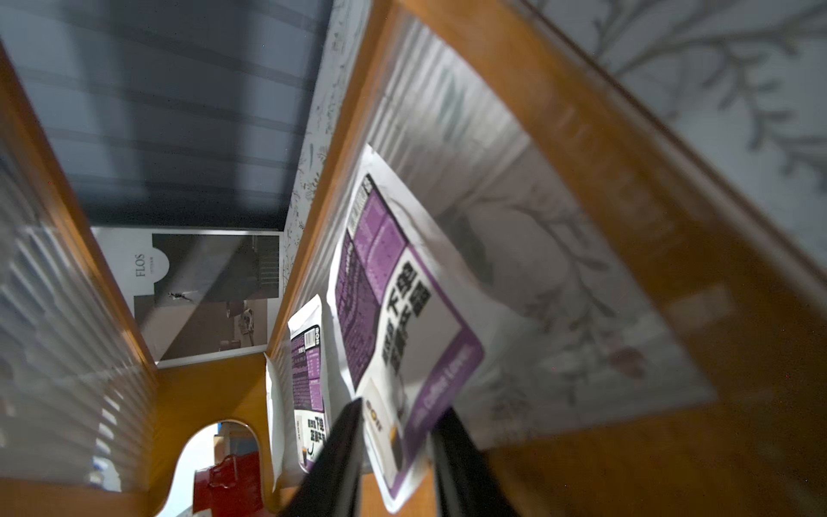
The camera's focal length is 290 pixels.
**Is the white-backed pouch at [306, 322] still farther away than 29 centimeters along the line the tool tip is pointing?**
no

**In the photo, does the white-backed pouch at [306, 322] appear to the left of the hand?**
yes

